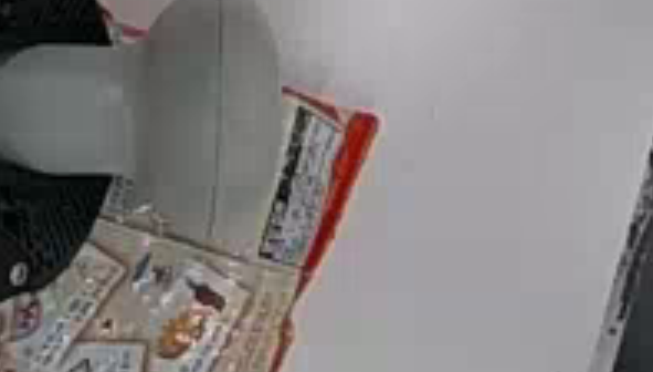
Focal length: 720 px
Question: I wonder if the point at <48, 121> is further away from the camera than the snack bag seen at <97, 370>. (Y/N)
Answer: N

Question: From where this photo was taken, how far away is the point at <482, 217>? Use meters.
Answer: Approximately 0.421 metres

Question: How far into the scene is the point at <372, 330>, counting from the camera? Use meters.
Answer: Approximately 0.382 metres

